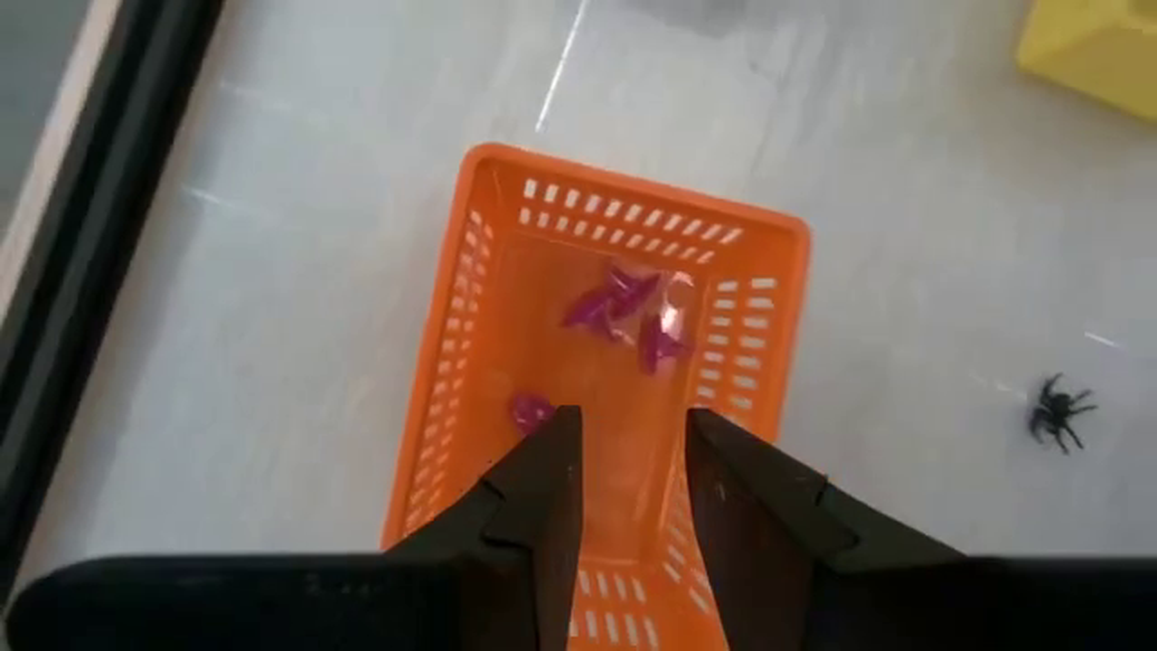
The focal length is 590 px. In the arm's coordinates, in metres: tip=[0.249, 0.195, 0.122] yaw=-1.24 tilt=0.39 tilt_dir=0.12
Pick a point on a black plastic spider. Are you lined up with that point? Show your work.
Black plastic spider: at (1054, 409)
Where the gripper would land: (584, 391)
Offset right in the picture ≈ 0.214 m
Offset up in the picture ≈ -0.012 m
Picture right, in the arm's axes = (cos(yaw), sin(yaw)) = (cos(-1.24), sin(-1.24)) = (0.325, -0.946)
Picture up, in the arm's axes = (-sin(yaw), cos(yaw)) = (0.946, 0.325)
Move = offset right * picture right + offset up * picture up = 0.214 * (0.325, -0.946) + (-0.012) * (0.946, 0.325) = (0.058, -0.206) m
New position = tip + move = (0.249, 0.195) + (0.058, -0.206) = (0.307, -0.011) m
Length of the move = sqrt(0.058^2 + (-0.206)^2) = 0.214 m
Lined up (within 0.02 m)? 0.214 >= 0.02, so no
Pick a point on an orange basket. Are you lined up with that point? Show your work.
Orange basket: at (552, 216)
Where the gripper would land: (584, 391)
Offset right in the picture ≈ -0.013 m
Offset up in the picture ≈ 0.064 m
Picture right, in the arm's axes = (cos(yaw), sin(yaw)) = (cos(-1.24), sin(-1.24)) = (0.325, -0.946)
Picture up, in the arm's axes = (-sin(yaw), cos(yaw)) = (0.946, 0.325)
Move = offset right * picture right + offset up * picture up = -0.013 * (0.325, -0.946) + 0.064 * (0.946, 0.325) = (0.056, 0.033) m
New position = tip + move = (0.249, 0.195) + (0.056, 0.033) = (0.305, 0.228) m
Length of the move = sqrt(0.056^2 + 0.033^2) = 0.065 m
Lined up (within 0.02 m)? 0.065 >= 0.02, so no
